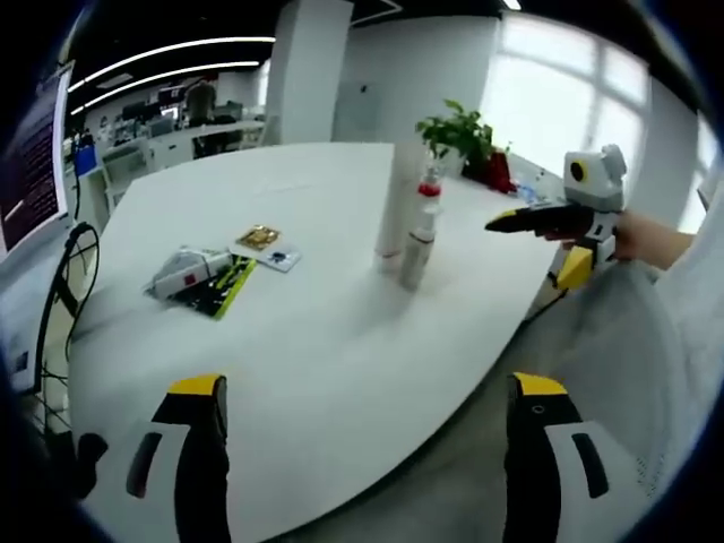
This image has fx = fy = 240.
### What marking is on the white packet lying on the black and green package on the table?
A small red mark

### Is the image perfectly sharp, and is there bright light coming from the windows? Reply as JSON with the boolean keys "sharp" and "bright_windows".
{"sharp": false, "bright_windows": true}

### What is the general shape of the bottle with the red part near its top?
It is a tall, narrow cylinder that stands upright.

### Compute the depth of the green plant near x=462, y=135 in camera coordinates. Answer in millimetres. Number only.
861

### Are the camera and the spot at pixel x=337, y=111 more than 1300mm apart? Write 1 for yes and 0 for no.
1

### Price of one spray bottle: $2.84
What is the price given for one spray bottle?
$2.84

